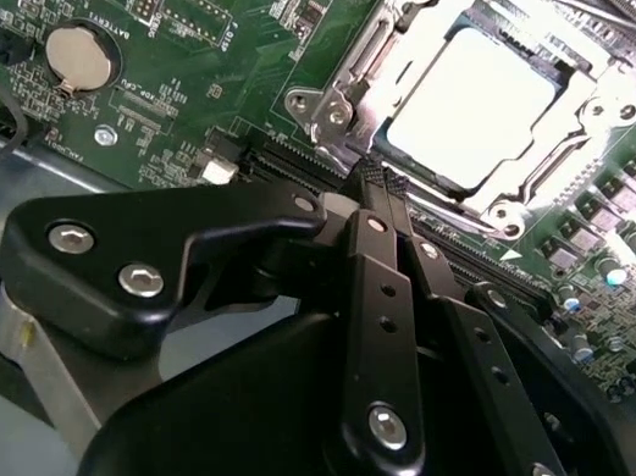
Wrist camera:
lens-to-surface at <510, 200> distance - 17 cm.
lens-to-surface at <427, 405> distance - 8 cm.
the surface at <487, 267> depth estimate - 19 cm.
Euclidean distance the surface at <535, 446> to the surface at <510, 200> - 12 cm.
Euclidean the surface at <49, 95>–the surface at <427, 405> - 16 cm.
